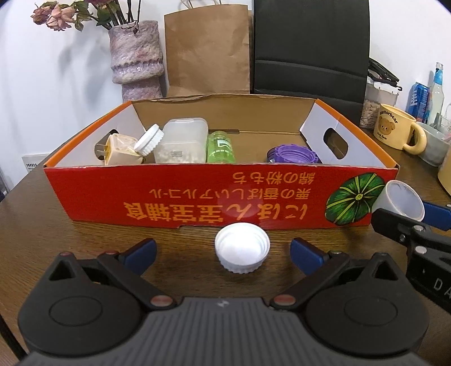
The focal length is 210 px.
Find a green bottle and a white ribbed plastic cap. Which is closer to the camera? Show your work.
Green bottle: pixel (221, 148), depth: about 24.1 cm
White ribbed plastic cap: pixel (241, 251), depth: about 14.7 cm
Comparison: 14.7 < 24.1
Closer to the camera: white ribbed plastic cap
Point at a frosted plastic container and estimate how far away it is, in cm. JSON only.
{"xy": [181, 142], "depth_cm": 24.7}
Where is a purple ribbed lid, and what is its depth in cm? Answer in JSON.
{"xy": [291, 155], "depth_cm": 25.3}
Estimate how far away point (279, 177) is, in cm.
14.4
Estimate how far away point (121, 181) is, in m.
0.150
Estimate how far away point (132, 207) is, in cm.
16.9
